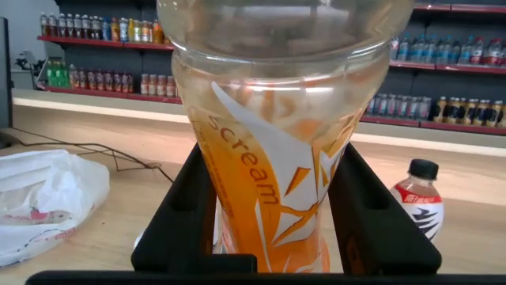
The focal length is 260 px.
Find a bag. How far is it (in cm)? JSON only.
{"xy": [53, 182], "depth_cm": 46.1}
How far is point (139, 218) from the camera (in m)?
0.511
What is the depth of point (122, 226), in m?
0.484
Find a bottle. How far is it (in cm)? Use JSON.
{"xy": [477, 48], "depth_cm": 171.0}
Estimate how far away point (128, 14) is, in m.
2.203
